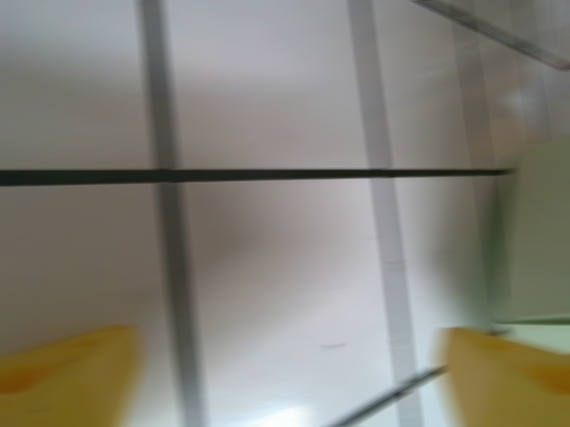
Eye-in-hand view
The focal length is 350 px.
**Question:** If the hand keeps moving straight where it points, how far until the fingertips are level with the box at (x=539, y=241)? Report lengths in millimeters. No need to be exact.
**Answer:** 101 millimeters

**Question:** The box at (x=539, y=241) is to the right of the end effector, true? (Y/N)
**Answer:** Y

